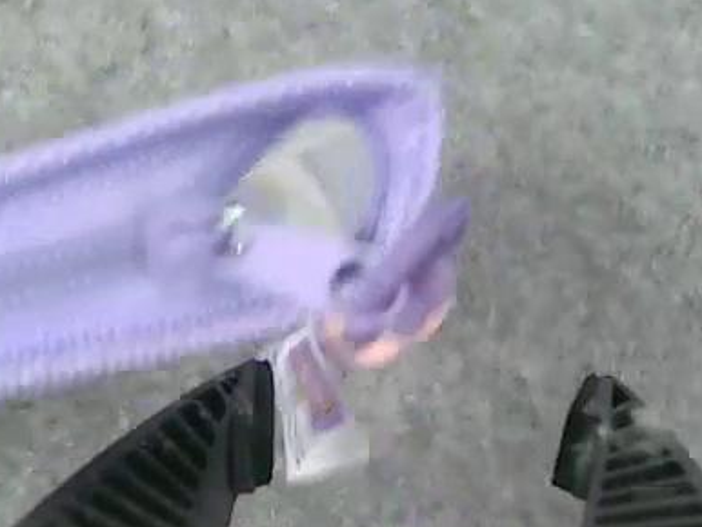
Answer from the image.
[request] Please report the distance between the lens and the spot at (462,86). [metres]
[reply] 0.331 metres.
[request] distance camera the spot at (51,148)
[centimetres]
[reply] 29.1 centimetres.
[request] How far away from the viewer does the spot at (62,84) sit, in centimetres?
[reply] 29.6 centimetres.
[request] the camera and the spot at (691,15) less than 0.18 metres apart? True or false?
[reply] False.
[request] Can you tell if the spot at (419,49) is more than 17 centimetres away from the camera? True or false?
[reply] True.
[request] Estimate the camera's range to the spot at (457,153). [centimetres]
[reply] 32.6 centimetres.
